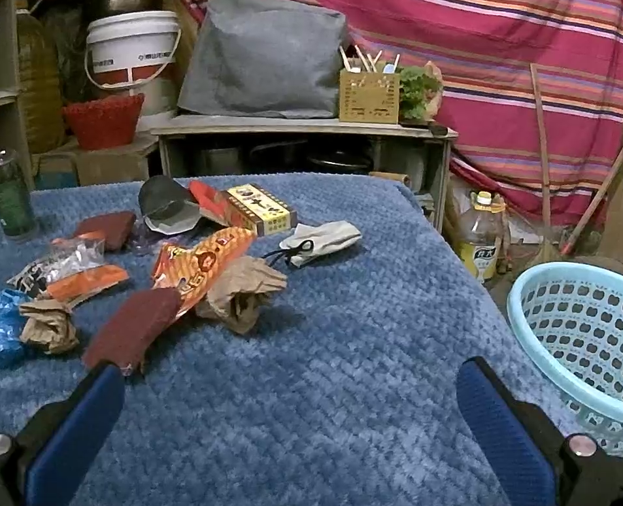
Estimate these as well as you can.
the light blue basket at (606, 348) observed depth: 40 centimetres.
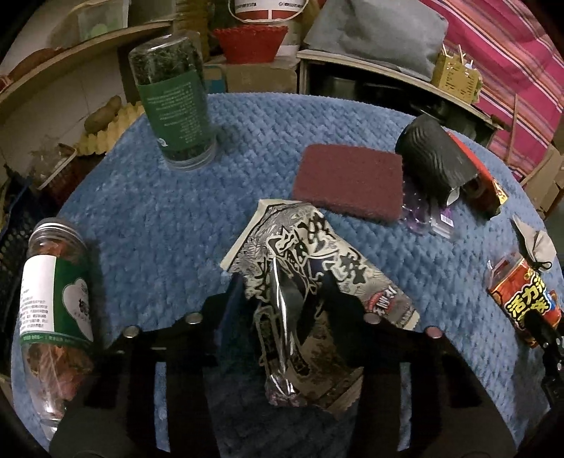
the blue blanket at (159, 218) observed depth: 15 centimetres.
